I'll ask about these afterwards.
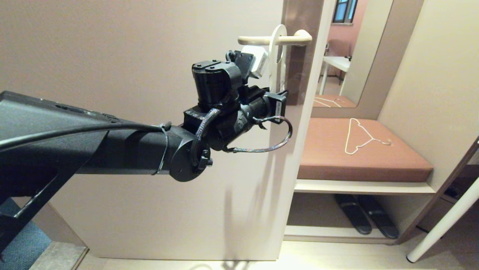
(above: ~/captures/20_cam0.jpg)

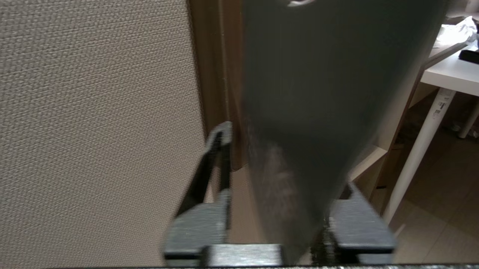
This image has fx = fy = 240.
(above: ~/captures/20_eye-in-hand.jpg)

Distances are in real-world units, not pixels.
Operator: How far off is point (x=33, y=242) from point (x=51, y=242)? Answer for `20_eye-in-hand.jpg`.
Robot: 8 millimeters
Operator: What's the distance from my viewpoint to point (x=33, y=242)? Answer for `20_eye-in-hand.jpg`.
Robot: 134 millimeters
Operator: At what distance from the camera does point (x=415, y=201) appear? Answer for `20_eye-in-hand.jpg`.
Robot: 1164 millimeters
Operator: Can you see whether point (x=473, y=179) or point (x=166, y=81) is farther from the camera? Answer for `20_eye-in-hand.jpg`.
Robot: point (x=473, y=179)
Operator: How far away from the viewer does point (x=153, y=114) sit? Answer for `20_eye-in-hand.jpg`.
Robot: 150 millimeters
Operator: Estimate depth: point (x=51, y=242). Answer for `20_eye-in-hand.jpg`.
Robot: 140 millimeters
